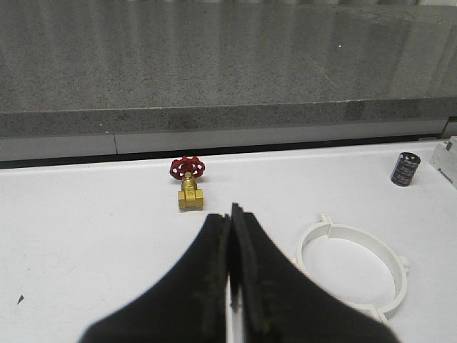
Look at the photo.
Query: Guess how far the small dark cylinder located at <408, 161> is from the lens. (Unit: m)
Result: 0.511 metres
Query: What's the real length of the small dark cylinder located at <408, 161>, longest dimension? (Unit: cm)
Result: 5.1 centimetres
